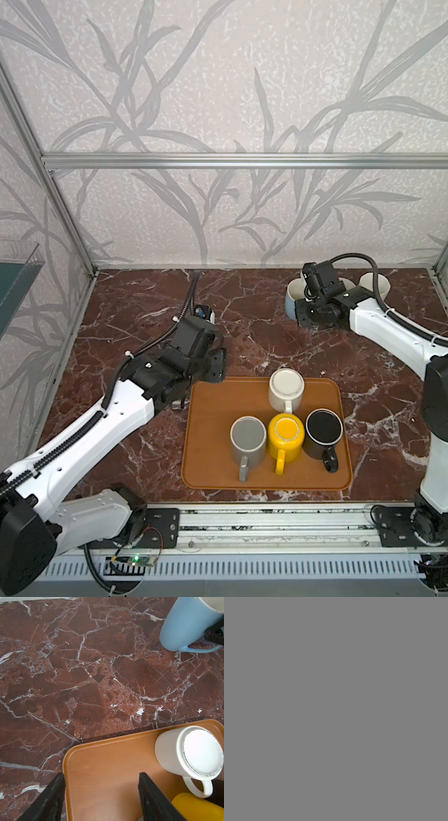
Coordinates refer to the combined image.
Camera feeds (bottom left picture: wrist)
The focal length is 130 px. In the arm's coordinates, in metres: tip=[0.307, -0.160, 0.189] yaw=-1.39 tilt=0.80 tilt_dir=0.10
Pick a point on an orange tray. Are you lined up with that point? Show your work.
Orange tray: pixel (98, 761)
Spot straight below the gripper: (93, 764)
Offset right in the picture ~ 0.010 m
Offset up in the picture ~ 0.004 m
Picture right, in the arm's axes = (cos(yaw), sin(yaw)) = (cos(-1.39), sin(-1.39)) = (0.180, -0.984)
Picture up, in the arm's axes = (-sin(yaw), cos(yaw)) = (0.984, 0.180)
Move = offset right * picture right + offset up * picture up = 0.010 * (0.180, -0.984) + 0.004 * (0.984, 0.180) = (0.006, -0.009) m
New position = tip + move = (0.307, -0.160) + (0.006, -0.009) = (0.313, -0.169) m
Length of the move = sqrt(0.006**2 + (-0.009)**2) = 0.011 m
Lined up (within 0.02 m)? 0.011 < 0.02, so yes
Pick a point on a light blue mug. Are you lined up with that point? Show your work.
Light blue mug: pixel (188, 622)
Spot straight below the gripper: (93, 764)
Offset right in the picture ~ 0.155 m
Offset up in the picture ~ 0.217 m
Picture right, in the arm's axes = (cos(yaw), sin(yaw)) = (cos(-1.39), sin(-1.39)) = (0.180, -0.984)
Picture up, in the arm's axes = (-sin(yaw), cos(yaw)) = (0.984, 0.180)
Move = offset right * picture right + offset up * picture up = 0.155 * (0.180, -0.984) + 0.217 * (0.984, 0.180) = (0.241, -0.113) m
New position = tip + move = (0.307, -0.160) + (0.241, -0.113) = (0.548, -0.273) m
Length of the move = sqrt(0.241**2 + (-0.113)**2) = 0.266 m
Lined up (within 0.02 m)? 0.266 >= 0.02, so no
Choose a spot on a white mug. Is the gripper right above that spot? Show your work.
White mug: pixel (190, 752)
Spot straight below the gripper: (93, 764)
Offset right in the picture ~ 0.156 m
Offset up in the picture ~ 0.019 m
Picture right, in the arm's axes = (cos(yaw), sin(yaw)) = (cos(-1.39), sin(-1.39)) = (0.180, -0.984)
Picture up, in the arm's axes = (-sin(yaw), cos(yaw)) = (0.984, 0.180)
Move = offset right * picture right + offset up * picture up = 0.156 * (0.180, -0.984) + 0.019 * (0.984, 0.180) = (0.047, -0.150) m
New position = tip + move = (0.307, -0.160) + (0.047, -0.150) = (0.354, -0.310) m
Length of the move = sqrt(0.047**2 + (-0.150)**2) = 0.157 m
Lined up (within 0.02 m)? 0.157 >= 0.02, so no
